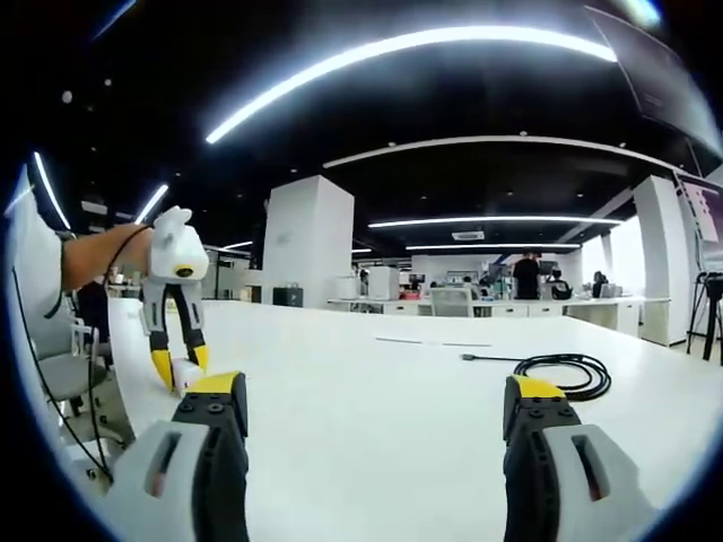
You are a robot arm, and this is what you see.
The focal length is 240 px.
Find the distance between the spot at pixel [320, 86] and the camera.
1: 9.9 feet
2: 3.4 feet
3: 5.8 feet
3
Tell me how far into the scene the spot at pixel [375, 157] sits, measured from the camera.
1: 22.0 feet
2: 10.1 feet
2
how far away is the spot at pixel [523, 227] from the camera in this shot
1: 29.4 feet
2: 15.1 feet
2
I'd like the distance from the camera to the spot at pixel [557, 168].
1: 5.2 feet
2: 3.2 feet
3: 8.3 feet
3
